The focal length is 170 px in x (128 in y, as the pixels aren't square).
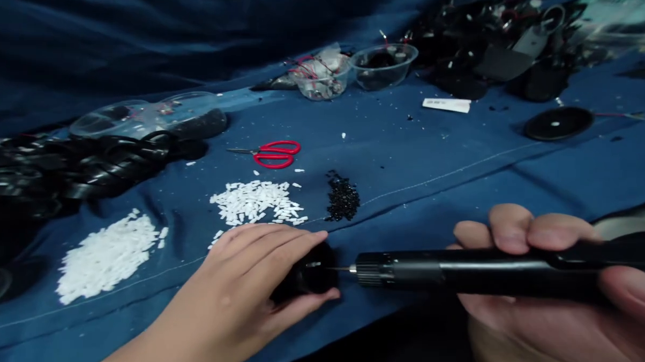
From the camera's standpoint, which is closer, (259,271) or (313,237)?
(259,271)

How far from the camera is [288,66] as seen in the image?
377 mm

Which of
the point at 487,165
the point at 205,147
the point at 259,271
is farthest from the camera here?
the point at 205,147

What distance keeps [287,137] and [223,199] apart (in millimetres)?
181

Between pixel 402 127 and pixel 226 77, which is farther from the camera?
pixel 226 77

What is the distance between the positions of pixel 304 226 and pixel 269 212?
56mm

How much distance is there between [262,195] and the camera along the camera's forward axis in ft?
0.817

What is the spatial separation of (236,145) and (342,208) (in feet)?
0.853

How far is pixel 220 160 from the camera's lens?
0.312m

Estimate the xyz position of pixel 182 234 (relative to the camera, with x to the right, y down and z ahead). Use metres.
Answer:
(-0.181, 0.092, 0.231)

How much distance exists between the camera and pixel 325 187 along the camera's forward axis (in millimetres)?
249

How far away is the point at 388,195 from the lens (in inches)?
8.93

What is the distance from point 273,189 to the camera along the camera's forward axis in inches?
10.03

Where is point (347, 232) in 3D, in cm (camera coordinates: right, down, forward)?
(3.1, 8.4, 20.4)

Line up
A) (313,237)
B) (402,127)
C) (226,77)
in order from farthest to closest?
(226,77) > (402,127) > (313,237)

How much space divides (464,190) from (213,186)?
0.368m

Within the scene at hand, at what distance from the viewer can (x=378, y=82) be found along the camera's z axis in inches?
14.62

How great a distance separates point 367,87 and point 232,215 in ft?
1.469

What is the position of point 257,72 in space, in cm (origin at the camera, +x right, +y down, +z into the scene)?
(-15.3, -34.1, 40.6)

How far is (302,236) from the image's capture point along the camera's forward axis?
15.5 cm

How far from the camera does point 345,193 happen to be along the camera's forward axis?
23.4 cm

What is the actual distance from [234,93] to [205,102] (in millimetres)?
79

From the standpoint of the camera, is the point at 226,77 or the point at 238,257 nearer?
the point at 238,257
